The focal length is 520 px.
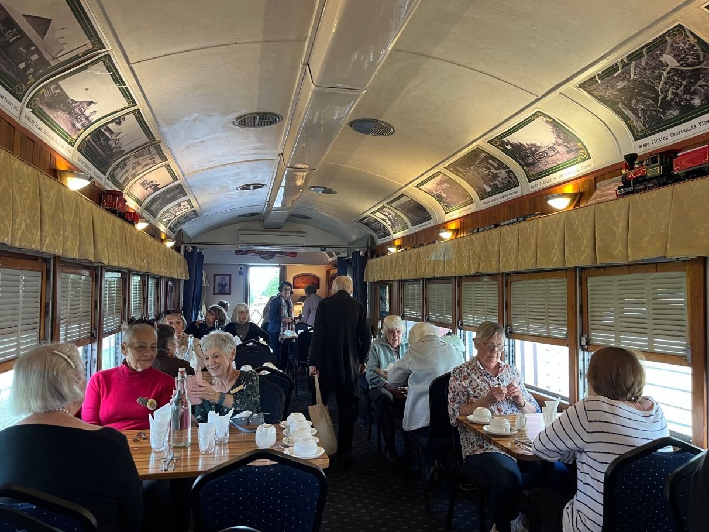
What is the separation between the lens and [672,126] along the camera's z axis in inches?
136

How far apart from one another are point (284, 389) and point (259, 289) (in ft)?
39.1

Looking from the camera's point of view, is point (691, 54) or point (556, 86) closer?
point (691, 54)

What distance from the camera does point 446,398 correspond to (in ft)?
12.7

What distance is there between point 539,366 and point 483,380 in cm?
226

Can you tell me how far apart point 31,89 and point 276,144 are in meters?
3.31

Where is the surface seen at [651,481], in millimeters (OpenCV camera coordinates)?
(1165, 845, 2047)

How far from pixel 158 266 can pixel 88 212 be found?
3795 mm

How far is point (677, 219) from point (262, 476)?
9.55 ft

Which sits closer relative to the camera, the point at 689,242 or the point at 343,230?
the point at 689,242

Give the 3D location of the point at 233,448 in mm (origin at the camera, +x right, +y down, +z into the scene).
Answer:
(-611, 921, 2603)

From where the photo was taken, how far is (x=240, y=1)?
305cm

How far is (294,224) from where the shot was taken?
512 inches

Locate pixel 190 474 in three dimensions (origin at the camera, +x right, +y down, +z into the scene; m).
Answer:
(-0.72, 0.91, 2.26)

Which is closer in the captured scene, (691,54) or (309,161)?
(691,54)

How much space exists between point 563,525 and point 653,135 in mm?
2670

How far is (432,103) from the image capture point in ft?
14.9

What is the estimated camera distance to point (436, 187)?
700 centimetres

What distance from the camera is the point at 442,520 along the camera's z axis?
3683mm

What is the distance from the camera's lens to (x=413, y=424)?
4136 mm

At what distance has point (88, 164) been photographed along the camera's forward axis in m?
4.60

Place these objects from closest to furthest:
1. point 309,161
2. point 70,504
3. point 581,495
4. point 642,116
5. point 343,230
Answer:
point 70,504
point 581,495
point 642,116
point 309,161
point 343,230

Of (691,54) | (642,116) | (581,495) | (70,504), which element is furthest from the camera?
(642,116)
